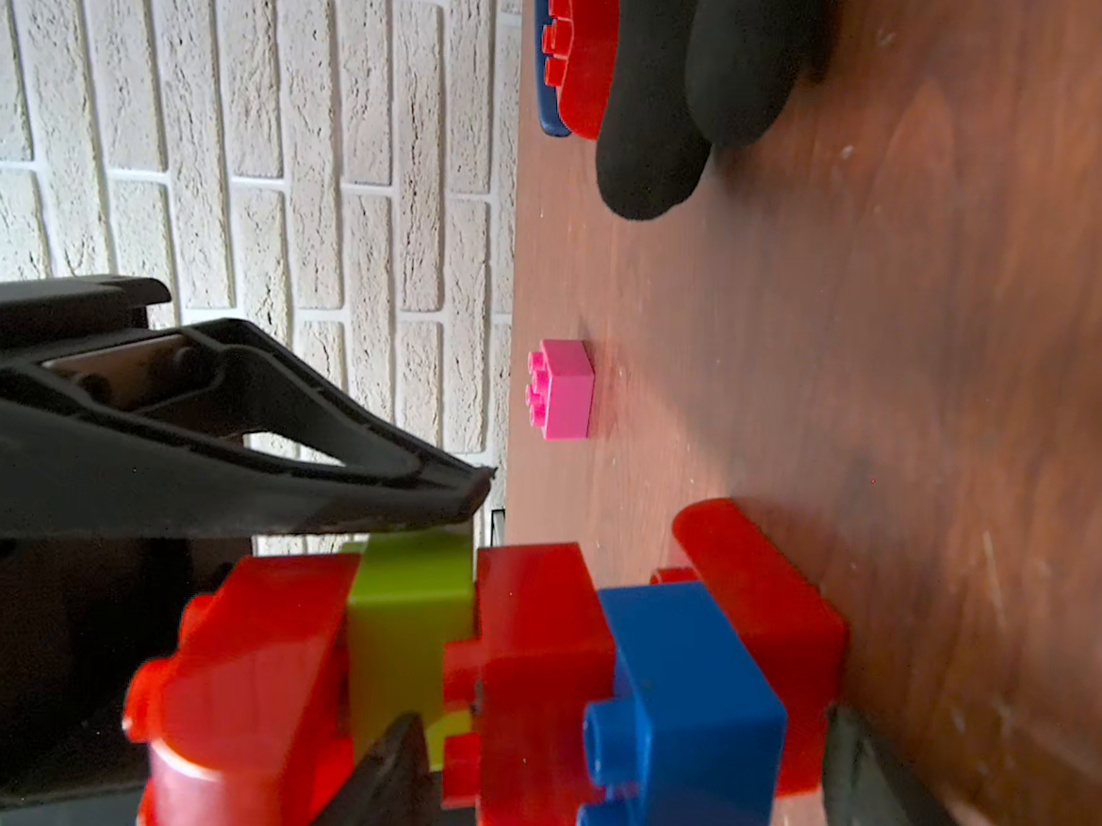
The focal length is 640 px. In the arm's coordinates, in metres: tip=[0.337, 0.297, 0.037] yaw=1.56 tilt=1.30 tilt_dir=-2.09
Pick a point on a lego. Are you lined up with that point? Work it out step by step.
Lego: at (543, 617)
Going straight down, the gripper lands at: (637, 751)
Offset right in the picture ≈ -0.008 m
Offset up in the picture ≈ 0.018 m
Picture right, in the arm's axes = (cos(yaw), sin(yaw)) = (cos(1.56), sin(1.56)) = (0.011, 1.000)
Picture up, in the arm's axes = (-sin(yaw), cos(yaw)) = (-1.000, 0.011)
Move = offset right × picture right + offset up × picture up = -0.008 × (0.011, 1.000) + 0.018 × (-1.000, 0.011) = (-0.018, -0.008) m
Target = tip + move = (0.337, 0.297) + (-0.018, -0.008) = (0.319, 0.289) m
Distance to move = √((-0.018)² + (-0.008)²) = 0.01970 m
Lined up (within 0.02 m)? 0.01970 < 0.02, so yes
